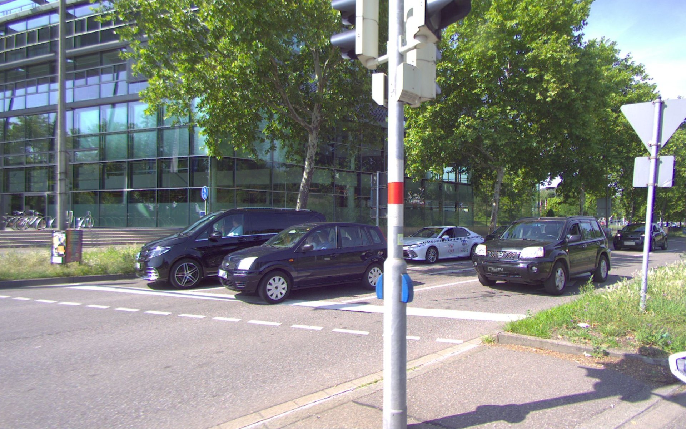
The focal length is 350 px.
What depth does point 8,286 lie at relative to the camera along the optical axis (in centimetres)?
779

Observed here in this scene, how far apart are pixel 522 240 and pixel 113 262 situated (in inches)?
411

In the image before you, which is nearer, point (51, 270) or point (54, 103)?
point (51, 270)

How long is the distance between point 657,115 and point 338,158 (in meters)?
32.1

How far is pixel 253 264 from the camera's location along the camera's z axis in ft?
20.8

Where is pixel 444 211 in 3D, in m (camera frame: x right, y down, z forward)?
(14.29, -0.84, 50.89)

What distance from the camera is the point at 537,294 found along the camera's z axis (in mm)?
6991

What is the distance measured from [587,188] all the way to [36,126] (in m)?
52.7

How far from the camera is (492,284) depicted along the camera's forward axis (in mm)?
8033

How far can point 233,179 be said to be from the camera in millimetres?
22946

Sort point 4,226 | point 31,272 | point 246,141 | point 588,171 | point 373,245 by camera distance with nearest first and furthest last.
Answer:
1. point 373,245
2. point 31,272
3. point 246,141
4. point 4,226
5. point 588,171

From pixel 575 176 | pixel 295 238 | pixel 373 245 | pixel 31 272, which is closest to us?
pixel 295 238

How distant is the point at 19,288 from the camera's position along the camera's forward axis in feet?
24.9

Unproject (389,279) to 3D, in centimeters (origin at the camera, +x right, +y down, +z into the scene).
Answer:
(109, 150, 880)

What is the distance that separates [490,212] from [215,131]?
1854cm

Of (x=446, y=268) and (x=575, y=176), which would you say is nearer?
(x=446, y=268)

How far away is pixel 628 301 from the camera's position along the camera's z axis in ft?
15.0

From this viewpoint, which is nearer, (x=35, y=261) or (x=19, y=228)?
(x=35, y=261)

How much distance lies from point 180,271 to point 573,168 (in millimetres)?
39832

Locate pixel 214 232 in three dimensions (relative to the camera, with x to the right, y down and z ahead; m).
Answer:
(-3.18, 0.36, 8.50)

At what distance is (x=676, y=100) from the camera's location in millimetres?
4830

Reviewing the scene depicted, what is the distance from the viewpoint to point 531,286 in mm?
7670

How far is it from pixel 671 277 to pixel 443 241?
8.29 m
